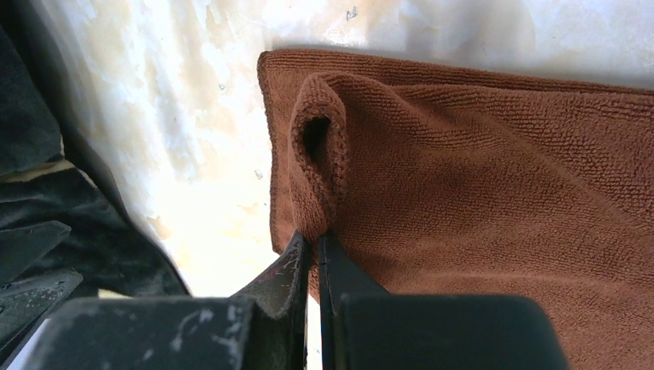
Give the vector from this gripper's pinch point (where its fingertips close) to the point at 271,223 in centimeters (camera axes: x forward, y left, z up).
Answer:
(9.6, 3.7, -0.6)

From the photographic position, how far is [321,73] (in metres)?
0.152

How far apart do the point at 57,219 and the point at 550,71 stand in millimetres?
417

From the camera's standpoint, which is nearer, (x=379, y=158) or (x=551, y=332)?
(x=551, y=332)

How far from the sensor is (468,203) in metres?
0.154

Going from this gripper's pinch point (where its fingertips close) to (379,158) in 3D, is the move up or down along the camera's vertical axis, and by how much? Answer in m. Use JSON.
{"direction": "up", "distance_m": 0.034}

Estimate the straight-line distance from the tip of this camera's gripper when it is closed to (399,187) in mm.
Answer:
46

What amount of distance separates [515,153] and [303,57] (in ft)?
0.356

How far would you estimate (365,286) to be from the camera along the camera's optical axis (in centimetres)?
8.2

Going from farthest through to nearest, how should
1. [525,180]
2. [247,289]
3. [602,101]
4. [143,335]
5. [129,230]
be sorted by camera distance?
[129,230]
[525,180]
[602,101]
[247,289]
[143,335]

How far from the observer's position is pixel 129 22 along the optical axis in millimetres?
229

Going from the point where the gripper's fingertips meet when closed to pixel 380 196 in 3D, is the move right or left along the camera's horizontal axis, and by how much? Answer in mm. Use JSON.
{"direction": "right", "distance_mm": 30}

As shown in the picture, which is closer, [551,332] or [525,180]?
[551,332]

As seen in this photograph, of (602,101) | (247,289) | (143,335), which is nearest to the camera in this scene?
(143,335)

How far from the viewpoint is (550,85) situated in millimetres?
124

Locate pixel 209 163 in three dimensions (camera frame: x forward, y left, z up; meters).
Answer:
(0.256, 0.091, 0.018)

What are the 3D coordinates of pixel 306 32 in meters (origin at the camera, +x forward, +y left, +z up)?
(0.167, 0.010, 0.078)

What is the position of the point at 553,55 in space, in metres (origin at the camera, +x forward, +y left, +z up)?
(0.123, -0.084, 0.049)

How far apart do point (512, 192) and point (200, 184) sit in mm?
226

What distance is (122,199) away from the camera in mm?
362

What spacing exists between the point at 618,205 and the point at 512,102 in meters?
0.057

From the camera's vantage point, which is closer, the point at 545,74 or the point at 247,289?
the point at 247,289

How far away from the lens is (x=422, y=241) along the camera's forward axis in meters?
0.169

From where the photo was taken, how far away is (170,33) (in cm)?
21.4

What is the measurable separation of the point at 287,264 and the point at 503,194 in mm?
102

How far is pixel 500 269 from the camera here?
0.528ft

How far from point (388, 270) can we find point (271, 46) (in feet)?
0.452
